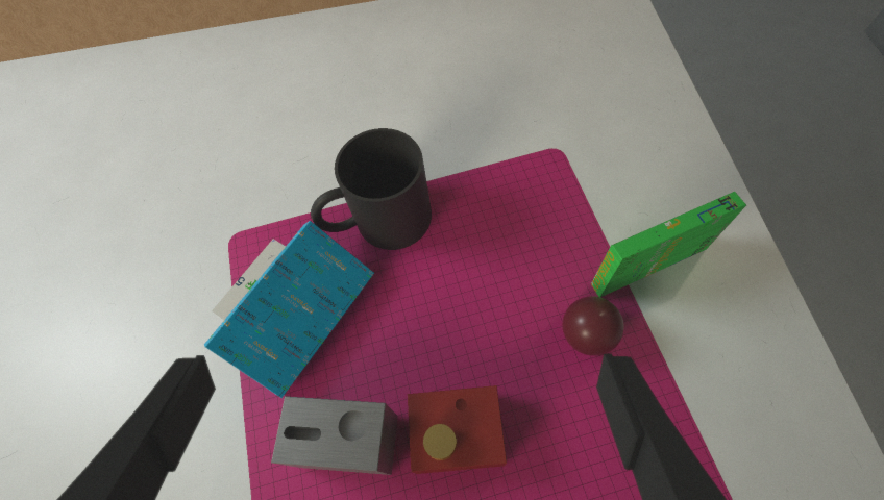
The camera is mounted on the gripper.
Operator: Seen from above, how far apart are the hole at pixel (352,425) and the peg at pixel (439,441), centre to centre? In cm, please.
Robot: 6.6
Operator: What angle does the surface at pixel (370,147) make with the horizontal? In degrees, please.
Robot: 90
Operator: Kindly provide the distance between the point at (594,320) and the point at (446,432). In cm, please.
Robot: 15.3
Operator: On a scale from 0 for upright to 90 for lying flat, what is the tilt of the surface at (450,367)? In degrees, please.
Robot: 90
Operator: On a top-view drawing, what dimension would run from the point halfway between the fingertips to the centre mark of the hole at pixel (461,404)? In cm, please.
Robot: 3.8
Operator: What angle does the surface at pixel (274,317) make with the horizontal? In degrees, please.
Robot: 36
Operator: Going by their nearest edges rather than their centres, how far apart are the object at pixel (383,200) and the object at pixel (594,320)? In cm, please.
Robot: 16.4
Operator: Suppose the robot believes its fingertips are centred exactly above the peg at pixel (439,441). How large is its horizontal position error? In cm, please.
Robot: 1.2
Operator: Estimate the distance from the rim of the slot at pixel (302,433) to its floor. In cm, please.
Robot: 1.5
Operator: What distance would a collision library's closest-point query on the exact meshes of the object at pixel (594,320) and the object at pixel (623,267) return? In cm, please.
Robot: 1.3
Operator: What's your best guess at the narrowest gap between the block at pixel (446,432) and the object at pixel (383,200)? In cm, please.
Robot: 15.5
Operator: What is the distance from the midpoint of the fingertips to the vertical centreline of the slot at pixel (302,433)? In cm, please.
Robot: 11.4
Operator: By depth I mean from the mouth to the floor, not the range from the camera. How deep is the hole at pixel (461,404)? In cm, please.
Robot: 0.3
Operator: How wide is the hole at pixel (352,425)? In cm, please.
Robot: 2.2
